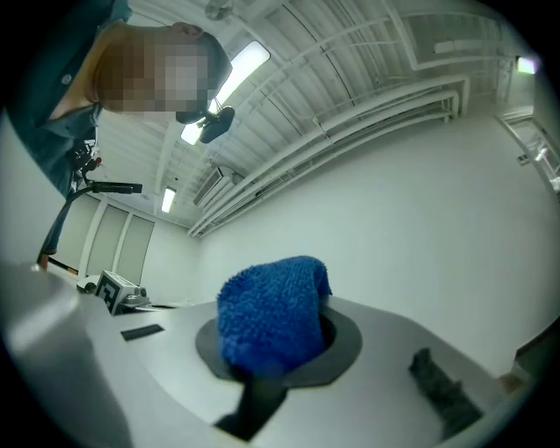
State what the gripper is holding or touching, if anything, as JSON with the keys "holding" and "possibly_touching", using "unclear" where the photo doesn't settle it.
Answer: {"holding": "unclear", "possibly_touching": "blue cloth"}
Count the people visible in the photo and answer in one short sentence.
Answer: There is one person visible.
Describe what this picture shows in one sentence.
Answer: A fisheye view of a white-walled room with exposed ceiling pipes shows a fuzzy blue cloth on a dark, angular piece over a grey surface, with a person whose face is pixelated leaning in at the upper left.
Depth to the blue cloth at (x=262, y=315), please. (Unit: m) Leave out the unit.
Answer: 0.06
